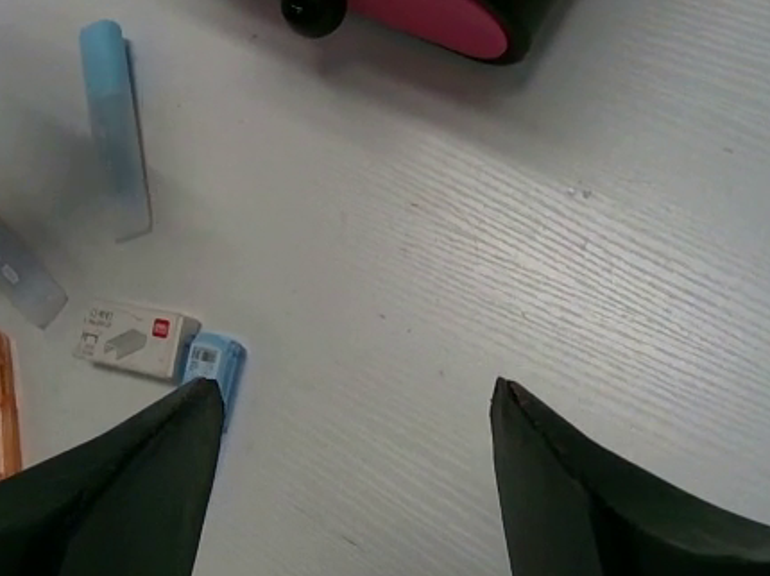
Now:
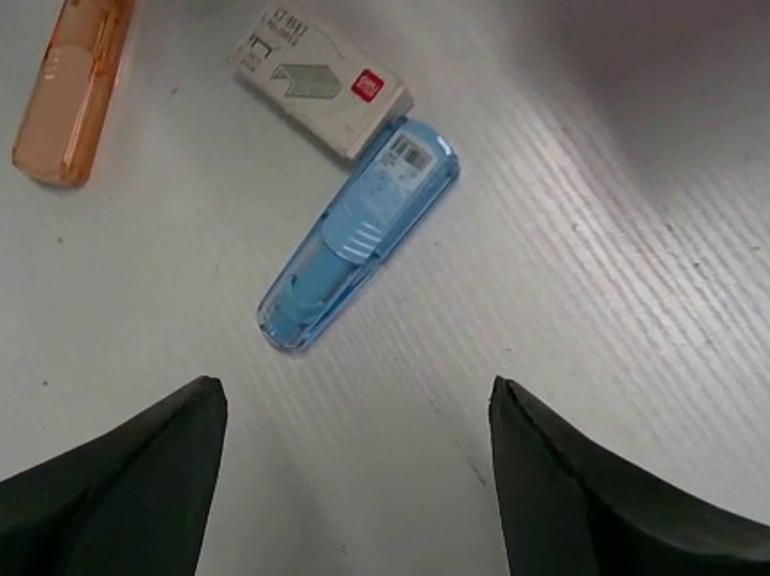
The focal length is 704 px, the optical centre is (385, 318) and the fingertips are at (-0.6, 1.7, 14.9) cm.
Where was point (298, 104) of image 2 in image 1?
[126, 360]
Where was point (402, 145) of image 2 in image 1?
[197, 352]
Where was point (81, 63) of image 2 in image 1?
out of view
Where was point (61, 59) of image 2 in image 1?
out of view
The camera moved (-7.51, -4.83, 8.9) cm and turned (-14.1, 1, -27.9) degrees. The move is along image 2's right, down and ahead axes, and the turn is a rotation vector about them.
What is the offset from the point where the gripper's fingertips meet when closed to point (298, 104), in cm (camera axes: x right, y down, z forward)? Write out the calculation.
Match in image 1: (126, 360)
Lens distortion: small
With the camera's turn undone = (126, 360) rotated by (14.1, -1, 27.9) degrees = (156, 55)
Parallax in x = 156 - 298 = -142 px
Pixels from centre = 156 - 385 = -229 px
Depth = (focal length * move right - pixels from centre * move ahead) / parallax = (704 * (-7.51) - (-229) * 8.9) / (-142) = (-5287.04 - (-2038.1)) / (-142) = -3248.94 / (-142) = 22.9 cm
Right of the camera = (x - centre x) * depth / focal length = (298 - 385) * 22.9 / 704 = -2.8 cm
Down from the camera = (y - centre y) * depth / focal length = (104 - 318) * 22.9 / 704 = -7.0 cm
From the fingertips = (right, down, depth) - fingertips = (-2.8, -7.0, 22.9) - (-0.6, 1.7, 14.9) = (-2.2, -8.7, 8.0) cm
Is that point where the fingertips would close? no
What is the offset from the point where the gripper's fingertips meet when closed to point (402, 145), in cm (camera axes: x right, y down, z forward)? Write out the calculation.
Match in image 1: (197, 352)
Lens distortion: small
With the camera's turn undone = (197, 352) rotated by (14.1, -1, 27.9) degrees = (226, 84)
Parallax in x = 226 - 402 = -176 px
Pixels from centre = 226 - 385 = -159 px
Depth = (focal length * move right - pixels from centre * move ahead) / parallax = (704 * (-7.51) - (-159) * 8.9) / (-176) = (-5287.04 - (-1415.1)) / (-176) = -3871.94 / (-176) = 22.0 cm
Right of the camera = (x - centre x) * depth / focal length = (402 - 385) * 22.0 / 704 = 0.5 cm
Down from the camera = (y - centre y) * depth / focal length = (145 - 318) * 22.0 / 704 = -5.4 cm
From the fingertips = (right, down, depth) - fingertips = (0.5, -5.4, 22.0) - (-0.6, 1.7, 14.9) = (1.1, -7.1, 7.1) cm
Is that point where the fingertips would close? no
